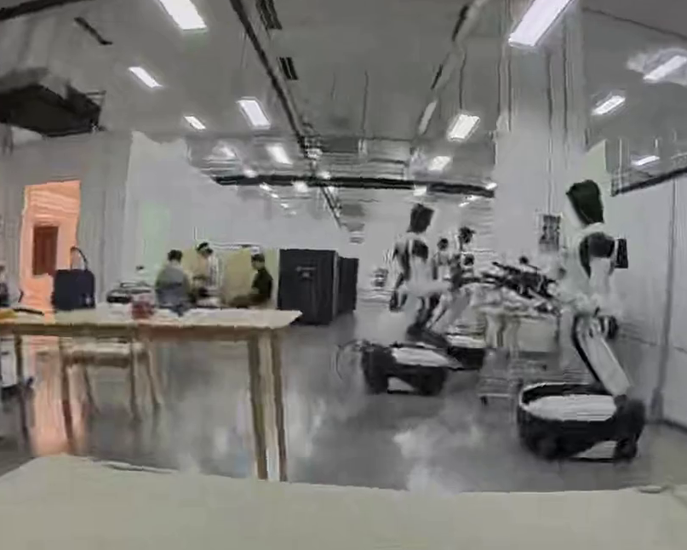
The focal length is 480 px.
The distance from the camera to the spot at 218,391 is 3888 millimetres.
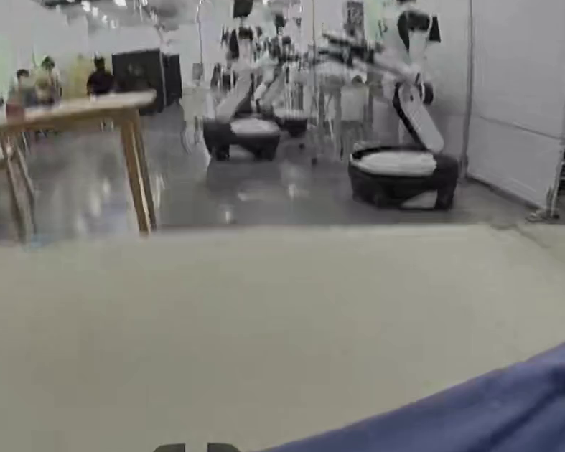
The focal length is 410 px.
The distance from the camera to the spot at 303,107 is 4932 millimetres.
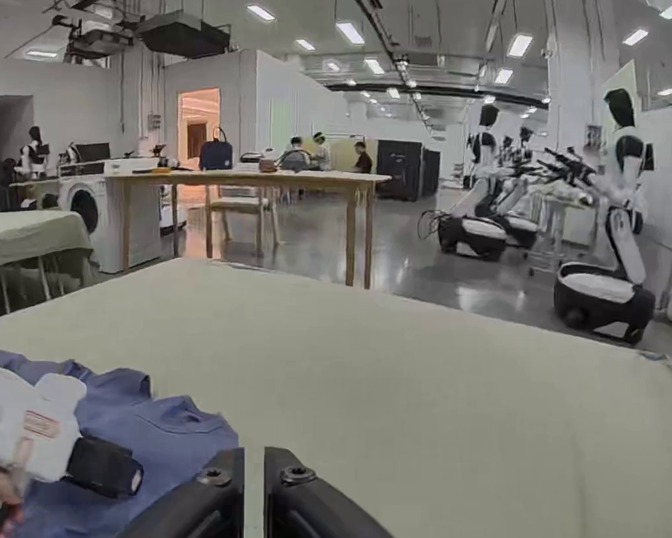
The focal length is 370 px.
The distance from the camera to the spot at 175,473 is 338 millimetres.
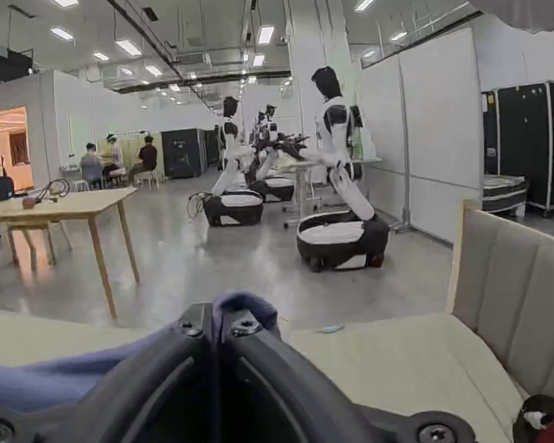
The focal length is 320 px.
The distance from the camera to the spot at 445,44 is 2099 millimetres.
